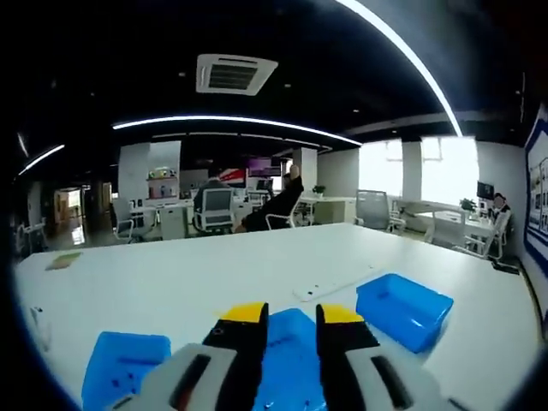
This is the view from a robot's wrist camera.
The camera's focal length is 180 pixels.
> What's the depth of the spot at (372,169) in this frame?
Roughly 4.472 m from the viewpoint.
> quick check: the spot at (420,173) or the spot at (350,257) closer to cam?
The spot at (350,257).
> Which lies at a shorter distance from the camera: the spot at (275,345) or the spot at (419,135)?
The spot at (275,345) sits closer.
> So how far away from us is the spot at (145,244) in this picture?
0.631 m, roughly.
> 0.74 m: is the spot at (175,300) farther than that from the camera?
No.
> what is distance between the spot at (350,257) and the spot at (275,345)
~0.425 m
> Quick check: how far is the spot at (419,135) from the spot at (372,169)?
Roughly 1.706 m in a straight line.
